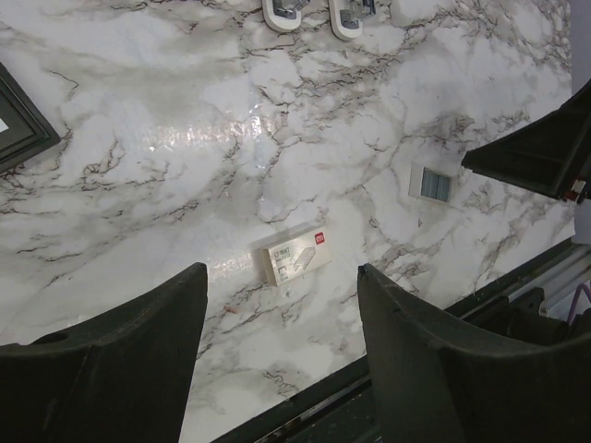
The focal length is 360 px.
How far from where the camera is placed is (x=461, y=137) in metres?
0.414

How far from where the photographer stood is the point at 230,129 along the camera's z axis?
25.5cm

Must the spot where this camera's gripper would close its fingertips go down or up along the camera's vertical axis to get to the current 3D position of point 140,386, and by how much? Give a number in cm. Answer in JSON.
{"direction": "down", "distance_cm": 2.0}

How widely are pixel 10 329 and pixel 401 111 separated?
1.136ft

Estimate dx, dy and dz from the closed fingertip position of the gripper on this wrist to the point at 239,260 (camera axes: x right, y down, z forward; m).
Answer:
(-0.036, 0.007, 0.116)

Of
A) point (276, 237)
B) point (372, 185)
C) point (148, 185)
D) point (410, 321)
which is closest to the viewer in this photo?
point (410, 321)

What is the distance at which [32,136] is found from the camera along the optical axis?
0.572ft

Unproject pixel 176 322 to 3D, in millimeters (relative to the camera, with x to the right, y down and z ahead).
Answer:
(-37, 30, 110)

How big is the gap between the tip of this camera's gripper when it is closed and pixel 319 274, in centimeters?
16.2

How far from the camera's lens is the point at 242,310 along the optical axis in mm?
269

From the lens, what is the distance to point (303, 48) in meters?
0.285

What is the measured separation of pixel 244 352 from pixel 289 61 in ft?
0.739

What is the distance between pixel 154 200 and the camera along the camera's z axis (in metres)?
0.229

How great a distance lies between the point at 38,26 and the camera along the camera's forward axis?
190 mm

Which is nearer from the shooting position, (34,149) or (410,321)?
(410,321)

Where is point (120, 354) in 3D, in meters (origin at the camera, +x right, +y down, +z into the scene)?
(-0.038, 0.027, 0.076)

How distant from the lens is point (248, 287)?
0.271 m

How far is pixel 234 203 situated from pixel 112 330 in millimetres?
184

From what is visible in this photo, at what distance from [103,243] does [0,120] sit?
0.079m

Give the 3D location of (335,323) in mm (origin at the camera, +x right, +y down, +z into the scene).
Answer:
(34, 87, 322)

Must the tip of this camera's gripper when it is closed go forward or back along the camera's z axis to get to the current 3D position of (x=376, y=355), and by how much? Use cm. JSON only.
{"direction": "back", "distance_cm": 3.6}

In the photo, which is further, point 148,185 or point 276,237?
point 276,237

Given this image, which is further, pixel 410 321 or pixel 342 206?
pixel 342 206

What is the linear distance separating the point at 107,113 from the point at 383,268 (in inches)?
10.41

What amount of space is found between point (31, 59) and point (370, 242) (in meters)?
0.278

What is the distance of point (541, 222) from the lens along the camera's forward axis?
0.546m

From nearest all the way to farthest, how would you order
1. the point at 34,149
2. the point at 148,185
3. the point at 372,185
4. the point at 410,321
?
the point at 410,321 < the point at 34,149 < the point at 148,185 < the point at 372,185
